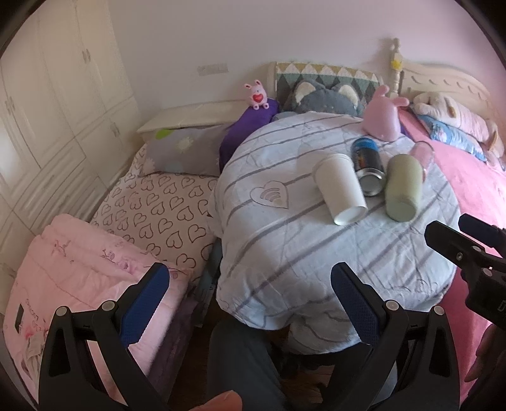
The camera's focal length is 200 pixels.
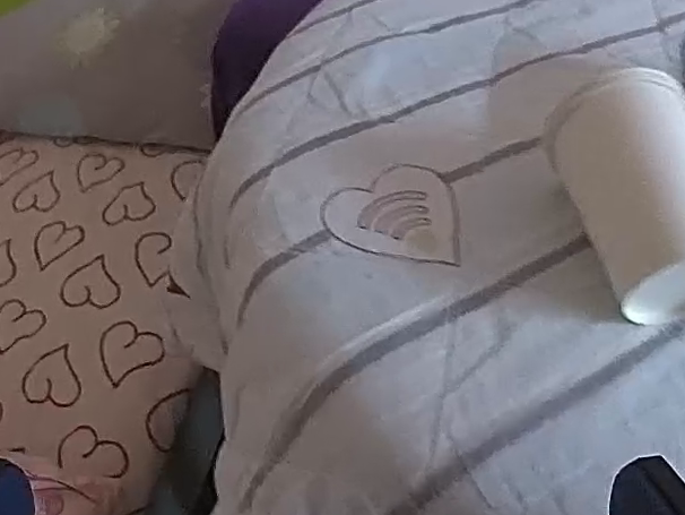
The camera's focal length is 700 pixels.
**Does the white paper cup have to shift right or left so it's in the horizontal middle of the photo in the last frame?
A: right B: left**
B

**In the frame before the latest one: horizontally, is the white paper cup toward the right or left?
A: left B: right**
B

